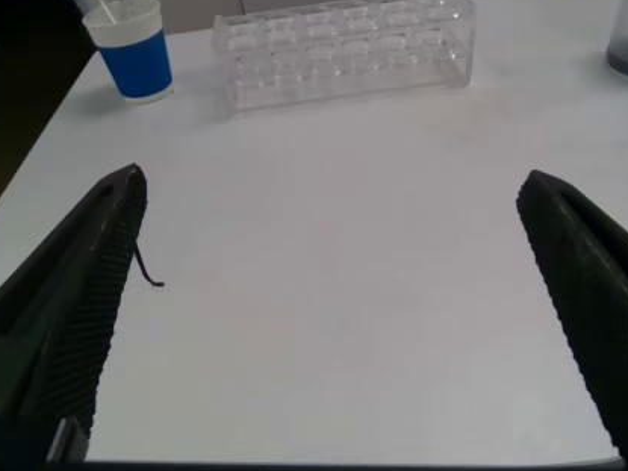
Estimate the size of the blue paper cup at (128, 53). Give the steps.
Real span ≈ 10.1 cm
Opposite edges: (120, 2), (136, 102)
Apparent span = √((136 - 120)² + (102 - 2)²) = 101 px
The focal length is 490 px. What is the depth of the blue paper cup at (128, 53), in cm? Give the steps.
Depth = focal length · real span / apparent span = 490 · 10.1 / 101 = 49.0 cm
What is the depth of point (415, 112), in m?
0.44
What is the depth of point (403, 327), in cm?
28.0
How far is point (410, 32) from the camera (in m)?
0.45
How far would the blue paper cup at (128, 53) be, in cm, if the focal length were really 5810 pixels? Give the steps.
Depth = focal length · real span / apparent span = 5810 · 10.1 / 101 = 581.0 cm
